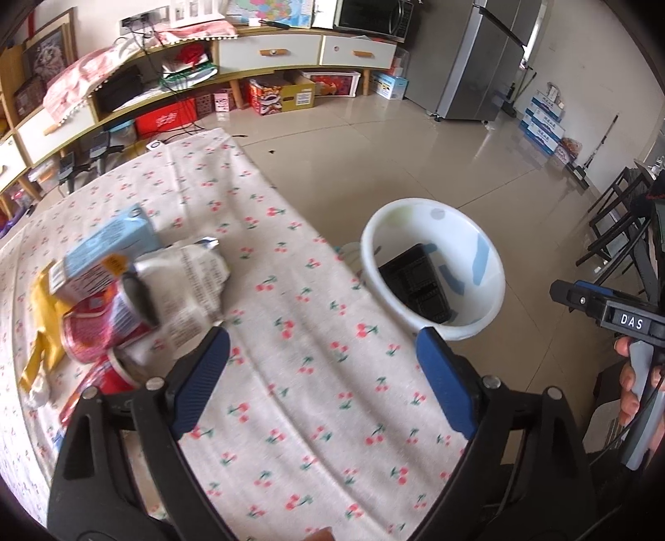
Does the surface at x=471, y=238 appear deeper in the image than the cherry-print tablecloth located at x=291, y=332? Yep.
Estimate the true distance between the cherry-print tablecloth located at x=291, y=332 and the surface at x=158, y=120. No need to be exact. That's roughly 113 cm.
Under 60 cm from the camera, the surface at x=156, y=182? Yep.
